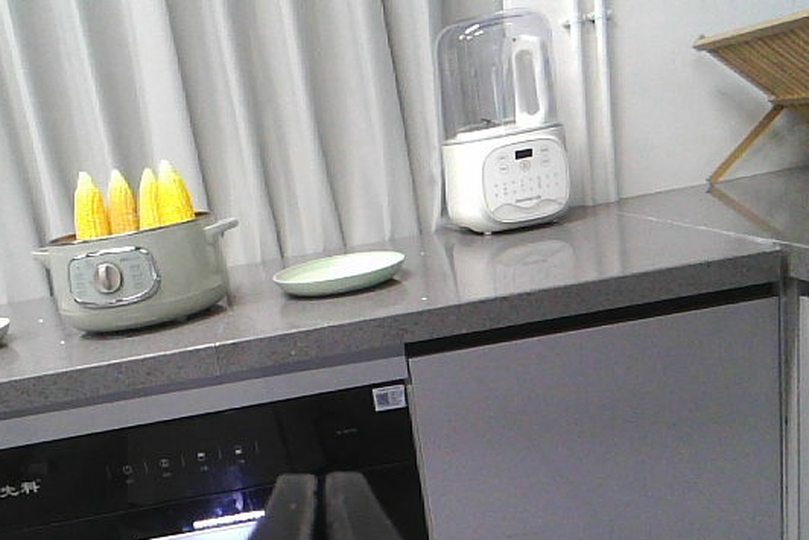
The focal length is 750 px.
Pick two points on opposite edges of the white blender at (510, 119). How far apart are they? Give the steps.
True size ~ 21.9 cm
Endpoints: (443, 127), (555, 114)
Size in pixels = sqrt((555 - 443)**2 + (127 - 114)**2) = 113 px
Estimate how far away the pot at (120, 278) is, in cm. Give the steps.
True size ~ 23.6 cm
Endpoints: (54, 290), (223, 260)
Size in pixels = sqrt((223 - 54)**2 + (290 - 260)**2) = 172 px
Depth = focal length * true size / size in pixels = 750 * 23.6 / 172 = 102.9 cm
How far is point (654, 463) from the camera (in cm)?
97.3
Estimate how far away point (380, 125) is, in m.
1.45
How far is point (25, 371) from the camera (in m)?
0.94
